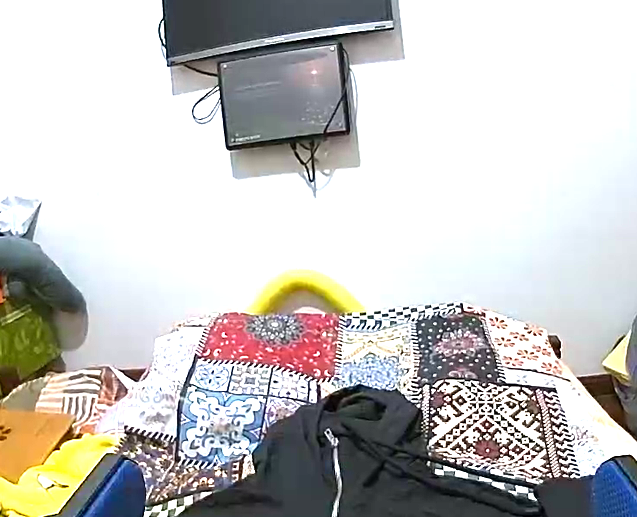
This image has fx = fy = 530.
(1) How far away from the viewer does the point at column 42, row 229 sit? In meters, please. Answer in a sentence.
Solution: In this image, the depth of the point at column 42, row 229 is roughly 1.89 m.
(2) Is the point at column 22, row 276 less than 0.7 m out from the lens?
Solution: No
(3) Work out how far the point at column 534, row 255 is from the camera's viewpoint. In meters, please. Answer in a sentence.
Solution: From the look of it, the point at column 534, row 255 is 1.62 m from the camera.
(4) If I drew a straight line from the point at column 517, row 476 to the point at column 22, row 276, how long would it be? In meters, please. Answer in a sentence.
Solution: The estimated distance from the point at column 22, row 276 to the point at column 517, row 476 is 1.71 m.
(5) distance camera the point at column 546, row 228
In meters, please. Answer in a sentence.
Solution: The depth of the point at column 546, row 228 is 1.60 m.
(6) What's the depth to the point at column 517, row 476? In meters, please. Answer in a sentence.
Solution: The z-distance from the camera to the point at column 517, row 476 is 0.60 m.
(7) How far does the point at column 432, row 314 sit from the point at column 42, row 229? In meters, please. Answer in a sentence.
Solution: The distance of the point at column 42, row 229 from the point at column 432, row 314 is about 1.59 m.
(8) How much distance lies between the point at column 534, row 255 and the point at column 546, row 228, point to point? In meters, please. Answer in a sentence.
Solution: The distance separating the point at column 534, row 255 and the point at column 546, row 228 is roughly 0.10 m.
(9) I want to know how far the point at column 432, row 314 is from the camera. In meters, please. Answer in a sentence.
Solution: Measured from the camera, the point at column 432, row 314 is 1.02 m away.
